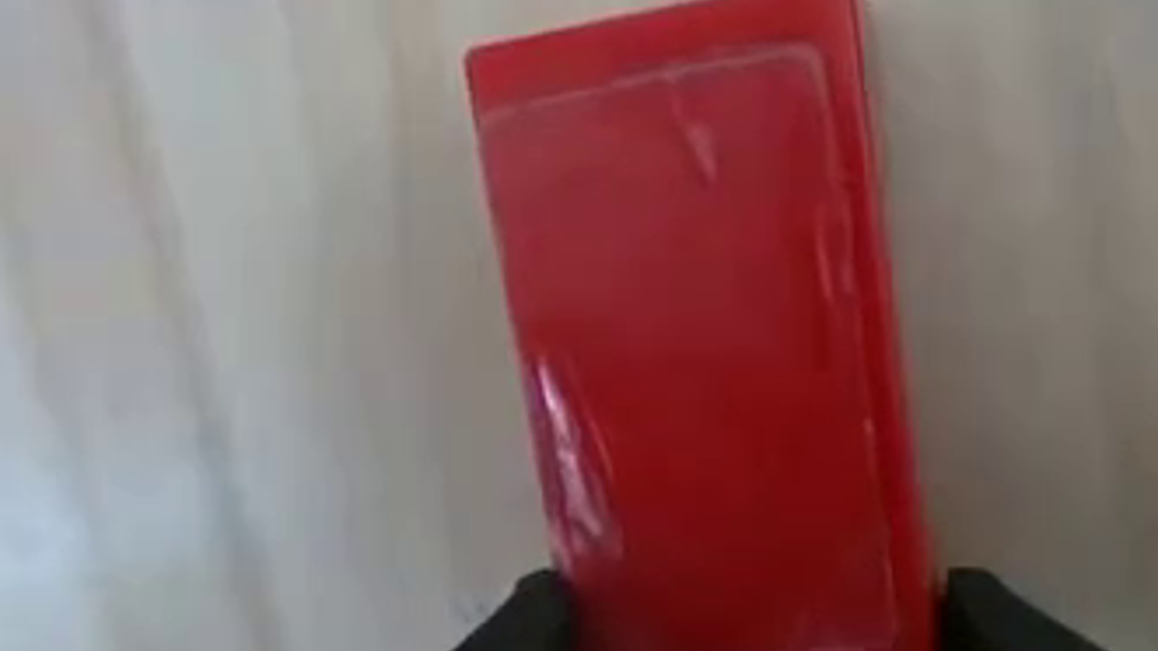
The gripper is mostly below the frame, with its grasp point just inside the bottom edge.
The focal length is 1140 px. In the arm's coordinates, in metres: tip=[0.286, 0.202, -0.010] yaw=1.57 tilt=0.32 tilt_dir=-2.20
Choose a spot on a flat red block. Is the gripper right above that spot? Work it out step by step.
Flat red block: pixel (704, 337)
Where the gripper would land: (773, 627)
Error right in the picture ≈ -0.003 m
Error up in the picture ≈ 0.029 m
Picture right, in the arm's axes = (cos(yaw), sin(yaw)) = (cos(1.57), sin(1.57)) = (0.001, 1.000)
Picture up, in the arm's axes = (-sin(yaw), cos(yaw)) = (-1.000, 0.001)
Move = error right × picture right + error up × picture up = -0.003 × (0.001, 1.000) + 0.029 × (-1.000, 0.001) = (-0.029, -0.003) m
Goal = tip + move = (0.286, 0.202) + (-0.029, -0.003) = (0.257, 0.199) m
Length of the move = √((-0.029)² + (-0.003)²) = 0.029 m
Lined up (within 0.02 m)? 0.029 ≥ 0.02, so no
